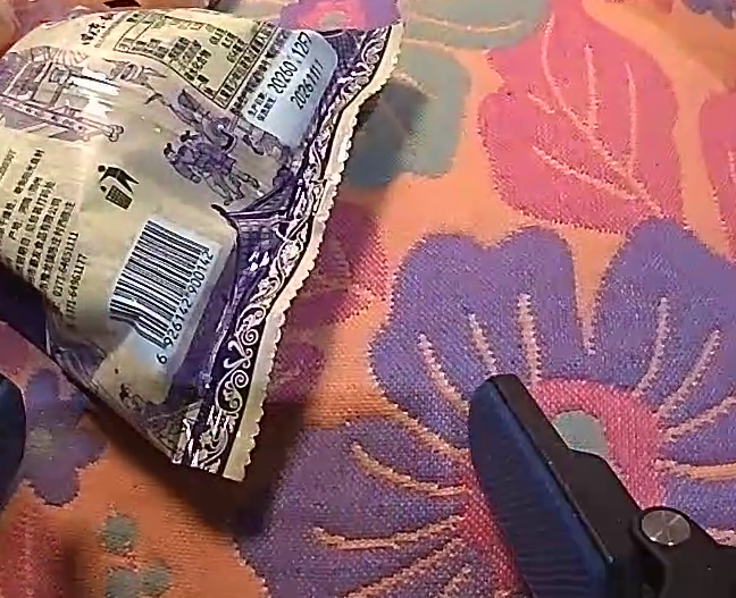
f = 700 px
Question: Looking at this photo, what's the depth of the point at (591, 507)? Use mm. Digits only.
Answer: 88

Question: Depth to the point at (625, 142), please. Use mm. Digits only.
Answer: 160

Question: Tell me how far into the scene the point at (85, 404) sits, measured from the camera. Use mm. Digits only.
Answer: 143

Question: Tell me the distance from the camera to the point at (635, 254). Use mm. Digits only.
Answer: 144

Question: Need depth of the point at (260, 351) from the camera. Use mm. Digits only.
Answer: 126

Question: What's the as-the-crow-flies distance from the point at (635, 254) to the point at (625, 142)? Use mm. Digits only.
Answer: 33

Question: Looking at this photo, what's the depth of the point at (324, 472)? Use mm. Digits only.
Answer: 130

